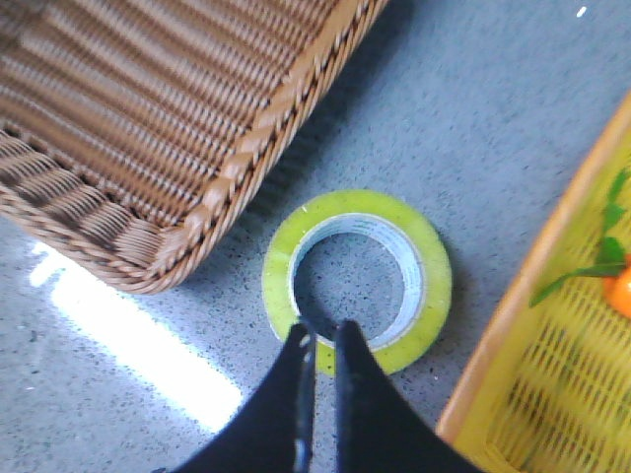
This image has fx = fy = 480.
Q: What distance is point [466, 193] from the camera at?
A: 34.3 cm
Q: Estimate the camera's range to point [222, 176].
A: 30.7 cm
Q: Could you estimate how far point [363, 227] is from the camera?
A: 31.3 cm
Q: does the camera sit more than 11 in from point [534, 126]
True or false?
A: true
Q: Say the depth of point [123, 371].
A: 31.2 cm
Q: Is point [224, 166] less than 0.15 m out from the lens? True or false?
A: false
